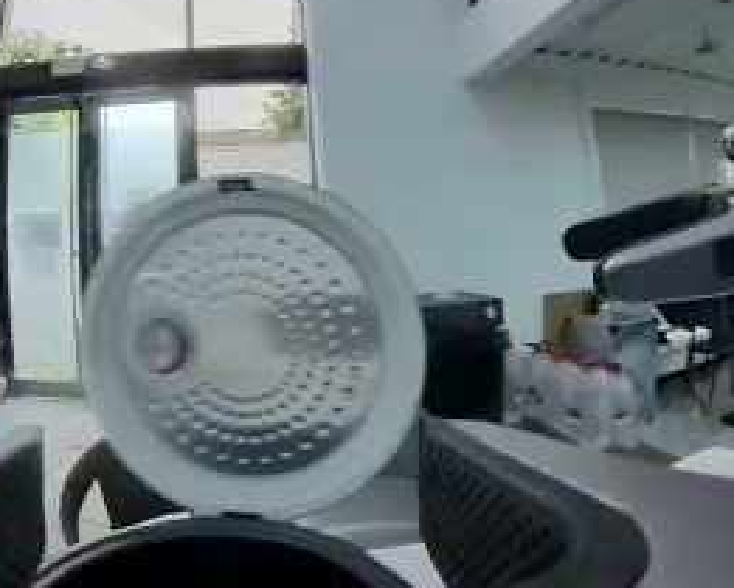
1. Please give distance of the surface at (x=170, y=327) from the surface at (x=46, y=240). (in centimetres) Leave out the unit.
384.9
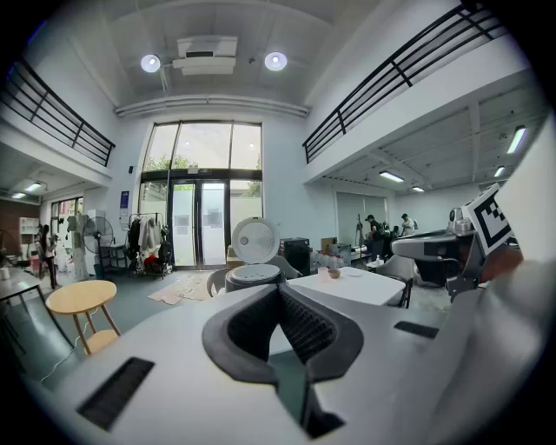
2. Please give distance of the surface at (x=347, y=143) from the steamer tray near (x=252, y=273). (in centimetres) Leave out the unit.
299.1
